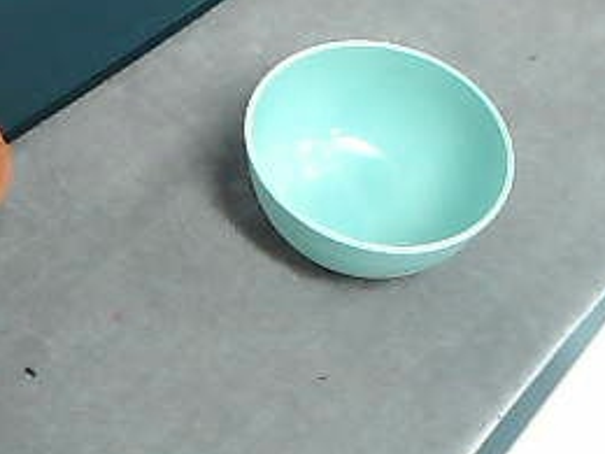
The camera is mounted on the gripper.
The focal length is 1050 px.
### Tell me if the teal bowl at (378, 152) is wider than 8.2 inches. (Y/N)
N

